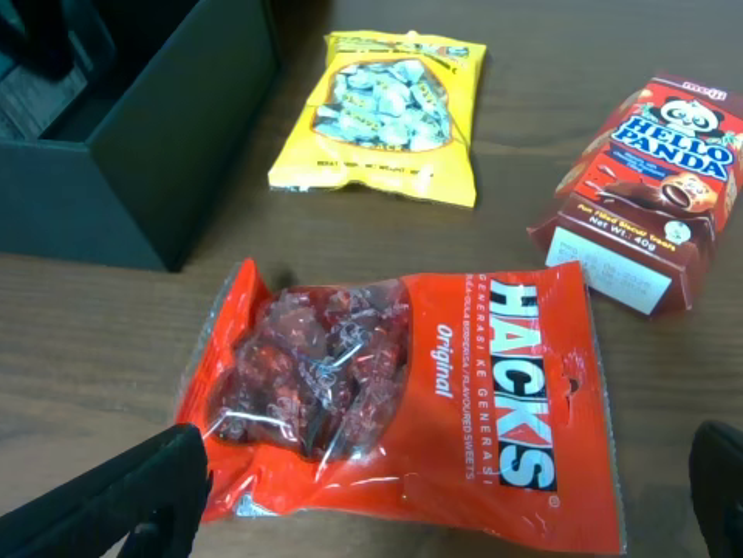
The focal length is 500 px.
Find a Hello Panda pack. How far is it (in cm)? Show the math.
Pixel: (650, 186)
Edges: (585, 150), (726, 221)
Apparent size = sqrt((726 - 585)^2 + (221 - 150)^2) = 158 px
Real size: about 7.5 cm
Distance from the camera = focal length * real size / apparent size = 500 * 7.5 / 158 = 23.7 cm
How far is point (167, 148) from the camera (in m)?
0.229
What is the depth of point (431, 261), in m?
0.255
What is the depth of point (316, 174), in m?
0.268
